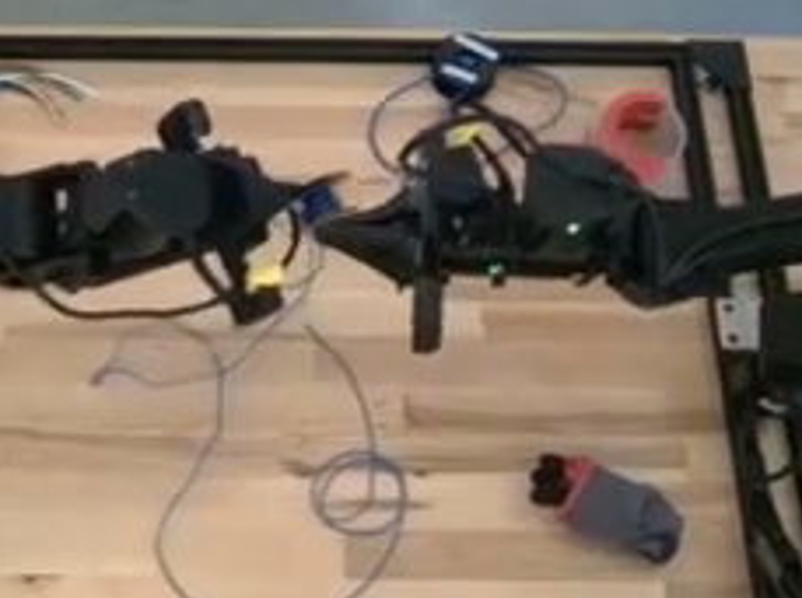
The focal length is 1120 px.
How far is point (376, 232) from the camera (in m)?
0.85
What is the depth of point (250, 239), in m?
0.88
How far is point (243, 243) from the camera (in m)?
0.87
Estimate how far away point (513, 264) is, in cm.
83.5
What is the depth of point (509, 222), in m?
0.83
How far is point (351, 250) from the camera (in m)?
0.87
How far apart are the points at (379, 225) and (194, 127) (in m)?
0.16
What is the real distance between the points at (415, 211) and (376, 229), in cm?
3.3
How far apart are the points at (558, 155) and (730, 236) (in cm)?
13.6
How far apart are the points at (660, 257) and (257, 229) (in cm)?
30.2
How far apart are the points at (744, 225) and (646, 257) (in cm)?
7.0
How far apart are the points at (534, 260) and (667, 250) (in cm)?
9.4
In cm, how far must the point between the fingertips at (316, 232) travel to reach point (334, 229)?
1.6
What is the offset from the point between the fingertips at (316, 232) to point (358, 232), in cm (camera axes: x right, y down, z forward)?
3.2, 0.0, -1.7
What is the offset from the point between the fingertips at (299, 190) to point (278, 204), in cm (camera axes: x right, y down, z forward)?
-1.8, 1.2, -2.9
